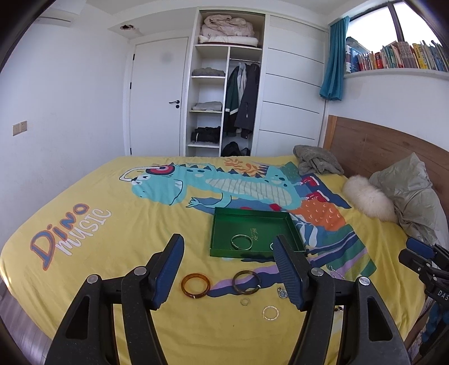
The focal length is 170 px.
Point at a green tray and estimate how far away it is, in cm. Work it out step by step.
Pixel: (262, 226)
Opposite edges: (211, 231), (300, 237)
Size in the image = sqrt((300 - 211)^2 + (237 - 231)^2) = 89 px
Physical size ≈ 31.3 cm
Depth = focal length * physical size / size in the image = 170 * 31.3 / 89 = 59.8 cm
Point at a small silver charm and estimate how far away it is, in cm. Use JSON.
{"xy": [281, 294], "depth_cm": 38.3}
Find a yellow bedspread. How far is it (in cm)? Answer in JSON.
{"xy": [122, 213], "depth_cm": 60.7}
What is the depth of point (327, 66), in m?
1.257
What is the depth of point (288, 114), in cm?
155.9
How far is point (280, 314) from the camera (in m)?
0.329
